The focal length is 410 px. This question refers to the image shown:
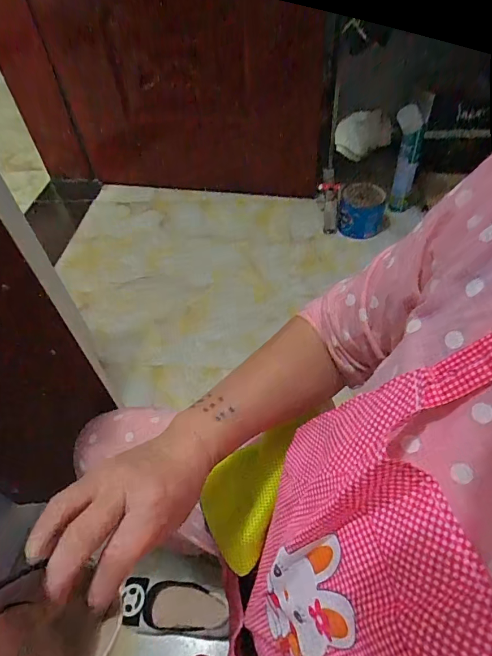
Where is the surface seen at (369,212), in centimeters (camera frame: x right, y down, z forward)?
(43.4, -40.6, 143.4)

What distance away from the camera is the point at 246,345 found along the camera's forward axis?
1.243 meters

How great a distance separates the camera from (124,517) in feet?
0.831

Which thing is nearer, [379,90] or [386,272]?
[386,272]

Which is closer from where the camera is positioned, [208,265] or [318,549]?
[318,549]

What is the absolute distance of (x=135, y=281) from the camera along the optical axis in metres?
1.402

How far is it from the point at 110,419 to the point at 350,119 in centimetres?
127.1

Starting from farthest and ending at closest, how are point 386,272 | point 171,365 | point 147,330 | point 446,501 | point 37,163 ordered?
point 37,163
point 147,330
point 171,365
point 386,272
point 446,501

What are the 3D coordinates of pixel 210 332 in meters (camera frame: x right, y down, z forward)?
(-0.110, 0.013, 1.251)

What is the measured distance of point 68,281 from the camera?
1426 mm

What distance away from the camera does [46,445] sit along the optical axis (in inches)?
27.00

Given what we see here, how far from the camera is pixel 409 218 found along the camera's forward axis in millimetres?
1527

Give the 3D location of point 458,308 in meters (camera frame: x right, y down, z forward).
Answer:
(0.118, -0.011, 0.226)

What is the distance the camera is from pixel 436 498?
20.0 cm

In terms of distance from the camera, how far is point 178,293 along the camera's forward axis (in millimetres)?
1365

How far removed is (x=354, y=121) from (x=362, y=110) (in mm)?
41

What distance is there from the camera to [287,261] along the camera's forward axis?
1.488 meters

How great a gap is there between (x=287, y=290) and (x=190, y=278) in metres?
0.375

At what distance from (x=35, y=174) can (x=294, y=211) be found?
1538 mm

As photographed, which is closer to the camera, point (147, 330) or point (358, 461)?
point (358, 461)

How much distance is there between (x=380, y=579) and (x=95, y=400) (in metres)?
0.587

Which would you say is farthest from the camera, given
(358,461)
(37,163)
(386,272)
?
(37,163)

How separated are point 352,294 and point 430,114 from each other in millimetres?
1353
